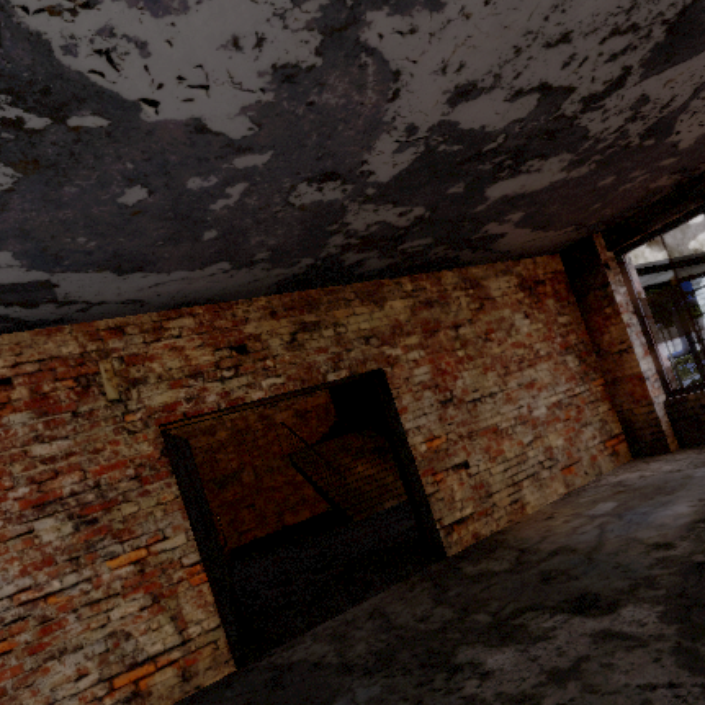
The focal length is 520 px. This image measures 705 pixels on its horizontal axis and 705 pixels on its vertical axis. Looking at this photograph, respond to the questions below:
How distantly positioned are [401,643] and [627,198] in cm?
553

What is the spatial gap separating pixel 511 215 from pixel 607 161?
982 millimetres

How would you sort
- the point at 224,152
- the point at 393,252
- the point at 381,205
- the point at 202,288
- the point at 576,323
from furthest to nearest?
the point at 576,323 > the point at 393,252 > the point at 202,288 > the point at 381,205 > the point at 224,152

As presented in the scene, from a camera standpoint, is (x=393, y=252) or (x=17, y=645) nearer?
(x=17, y=645)

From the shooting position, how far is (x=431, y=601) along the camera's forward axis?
427 cm

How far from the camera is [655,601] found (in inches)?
115

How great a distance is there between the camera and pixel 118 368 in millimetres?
4639

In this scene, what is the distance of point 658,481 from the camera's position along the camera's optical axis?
5.55 meters

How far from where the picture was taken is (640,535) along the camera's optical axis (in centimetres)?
409

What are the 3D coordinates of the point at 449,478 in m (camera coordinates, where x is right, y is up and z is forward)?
(1.11, -1.45, 5.76)

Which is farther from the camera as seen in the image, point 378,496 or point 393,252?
point 378,496

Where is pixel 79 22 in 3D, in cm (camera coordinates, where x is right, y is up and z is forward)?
(-95, 114, 205)

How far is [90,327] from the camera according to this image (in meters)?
4.65

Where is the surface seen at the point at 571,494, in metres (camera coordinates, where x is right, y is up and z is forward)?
(2.81, -1.83, 6.34)

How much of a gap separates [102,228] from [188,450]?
315 cm

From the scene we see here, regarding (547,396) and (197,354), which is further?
(547,396)

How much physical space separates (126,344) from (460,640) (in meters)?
3.64

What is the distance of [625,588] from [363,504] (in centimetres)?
792

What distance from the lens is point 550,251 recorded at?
748 centimetres

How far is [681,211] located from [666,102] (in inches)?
113

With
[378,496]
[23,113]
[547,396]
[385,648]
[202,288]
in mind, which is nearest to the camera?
[23,113]

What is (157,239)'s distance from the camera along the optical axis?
369 cm

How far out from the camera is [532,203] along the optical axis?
5.33m
